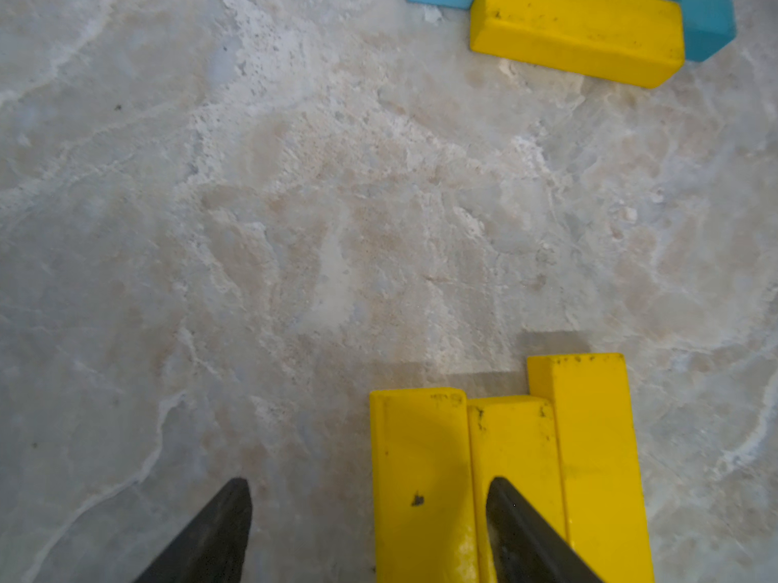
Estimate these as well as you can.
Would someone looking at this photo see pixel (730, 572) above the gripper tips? No.
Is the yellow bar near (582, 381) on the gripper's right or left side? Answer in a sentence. Horizontally, the yellow bar near (582, 381) is offset from the gripper to the right.
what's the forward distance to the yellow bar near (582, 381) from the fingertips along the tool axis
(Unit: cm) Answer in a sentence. Along where the gripper points, the separation between its tips and the yellow bar near (582, 381) is 3.0 centimetres.
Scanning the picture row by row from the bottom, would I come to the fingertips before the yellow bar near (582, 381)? Yes.
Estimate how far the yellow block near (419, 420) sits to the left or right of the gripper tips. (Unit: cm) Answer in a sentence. Compared with the fingertips, the yellow block near (419, 420) sits off to the side by 1.5 centimetres right.
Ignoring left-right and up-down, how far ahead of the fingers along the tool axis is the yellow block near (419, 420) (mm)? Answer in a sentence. The approach depth from the fingertips to the yellow block near (419, 420) is about 17 millimetres.
